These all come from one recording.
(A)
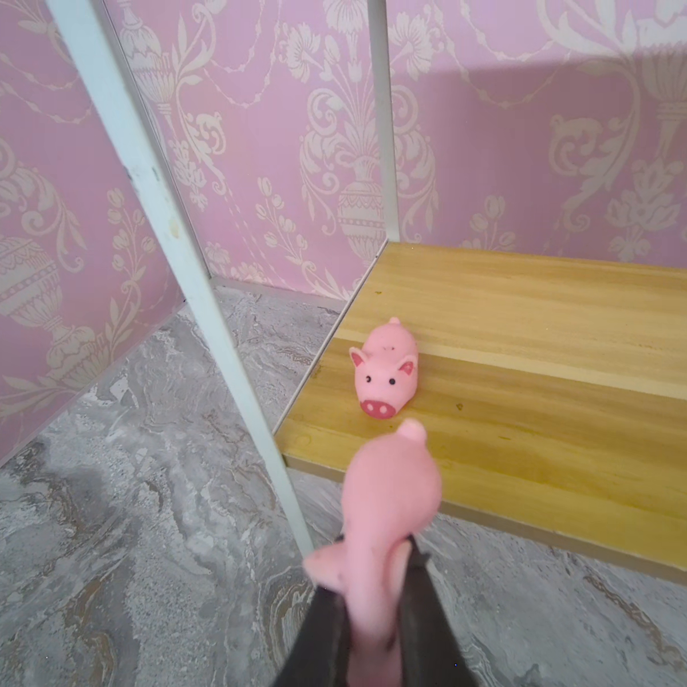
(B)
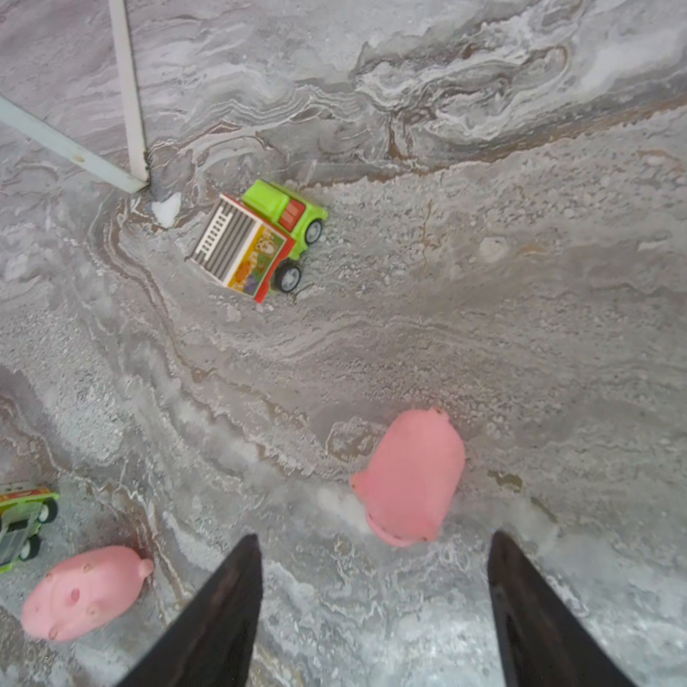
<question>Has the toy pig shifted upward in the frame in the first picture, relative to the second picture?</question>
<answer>Yes.</answer>
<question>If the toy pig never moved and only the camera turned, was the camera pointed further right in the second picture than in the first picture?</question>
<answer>Yes.</answer>
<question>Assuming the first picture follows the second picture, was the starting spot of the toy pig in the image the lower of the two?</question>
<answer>Yes.</answer>
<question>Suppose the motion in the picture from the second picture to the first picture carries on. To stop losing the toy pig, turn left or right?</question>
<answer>Right.</answer>
